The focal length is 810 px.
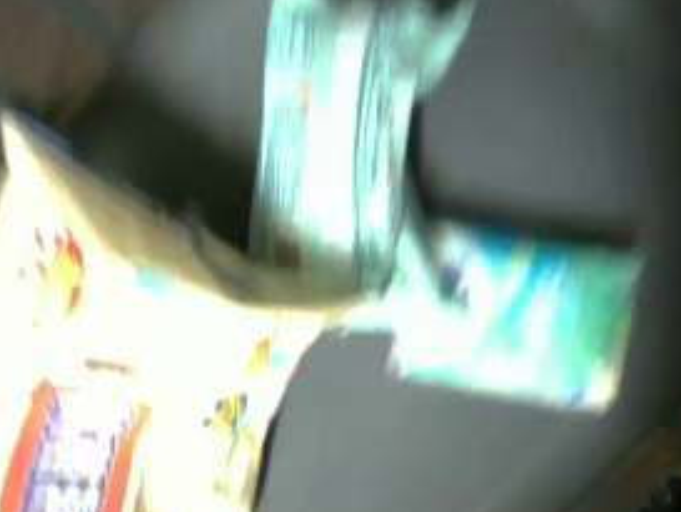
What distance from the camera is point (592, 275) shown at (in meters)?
0.306

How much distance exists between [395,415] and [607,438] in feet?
0.254

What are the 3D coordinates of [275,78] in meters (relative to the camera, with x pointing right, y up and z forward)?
(-0.025, 0.067, 0.306)

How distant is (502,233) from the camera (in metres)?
0.314

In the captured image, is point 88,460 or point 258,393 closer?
point 88,460

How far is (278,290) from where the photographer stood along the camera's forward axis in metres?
0.284

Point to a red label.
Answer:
(108,435)

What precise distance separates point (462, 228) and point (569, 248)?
40mm

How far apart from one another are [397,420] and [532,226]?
0.090 m

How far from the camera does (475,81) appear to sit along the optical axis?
317 mm

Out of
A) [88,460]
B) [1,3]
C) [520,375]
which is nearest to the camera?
[1,3]

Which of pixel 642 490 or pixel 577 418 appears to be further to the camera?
pixel 577 418

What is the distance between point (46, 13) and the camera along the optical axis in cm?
21.6

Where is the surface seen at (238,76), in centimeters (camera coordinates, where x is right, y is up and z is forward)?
(-4.1, 7.0, 31.4)

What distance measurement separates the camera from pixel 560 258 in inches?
12.13

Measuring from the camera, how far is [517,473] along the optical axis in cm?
31.9

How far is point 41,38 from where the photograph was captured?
22.4 centimetres

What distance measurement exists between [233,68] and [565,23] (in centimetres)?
12.7
